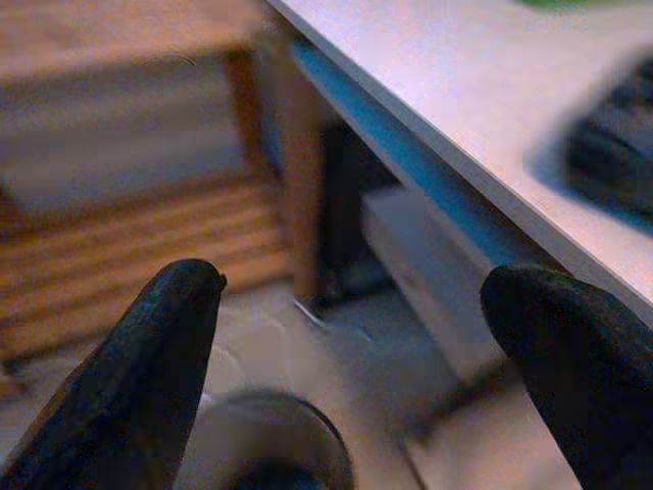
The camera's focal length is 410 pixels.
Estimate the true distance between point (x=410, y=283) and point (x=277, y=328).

Measured in 3D, the distance from point (x=410, y=283) to point (x=277, y=328) is 398mm.

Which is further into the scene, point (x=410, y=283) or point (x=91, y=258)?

Given point (x=410, y=283) and point (x=91, y=258), the farther one from the lens is point (x=91, y=258).

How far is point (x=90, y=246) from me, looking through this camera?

Point (x=90, y=246) lies at roughly 923mm from the camera.

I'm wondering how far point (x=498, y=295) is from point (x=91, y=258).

Going straight from point (x=91, y=258) to point (x=498, y=295) covers 975mm.

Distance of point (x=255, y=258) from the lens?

Point (x=255, y=258) is at a depth of 890mm.

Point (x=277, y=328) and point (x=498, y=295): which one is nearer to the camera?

From the camera's viewpoint, the closer of point (x=277, y=328) and point (x=498, y=295) is point (x=498, y=295).

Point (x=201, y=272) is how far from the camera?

Point (x=201, y=272) has a depth from the camera of 90mm.

